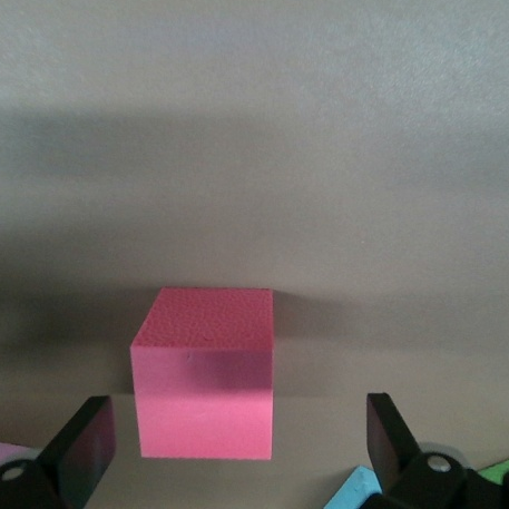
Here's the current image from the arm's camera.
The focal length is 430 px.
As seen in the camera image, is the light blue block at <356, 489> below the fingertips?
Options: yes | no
yes
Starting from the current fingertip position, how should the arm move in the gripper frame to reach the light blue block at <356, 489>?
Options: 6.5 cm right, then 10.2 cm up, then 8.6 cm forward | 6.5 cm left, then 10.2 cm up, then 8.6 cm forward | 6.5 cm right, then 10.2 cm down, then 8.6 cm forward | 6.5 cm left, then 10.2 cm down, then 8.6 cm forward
6.5 cm right, then 10.2 cm down, then 8.6 cm forward
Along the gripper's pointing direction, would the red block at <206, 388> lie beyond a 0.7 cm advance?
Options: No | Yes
Yes
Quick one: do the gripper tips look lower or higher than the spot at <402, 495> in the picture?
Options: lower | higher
higher
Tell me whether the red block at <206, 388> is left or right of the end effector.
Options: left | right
left
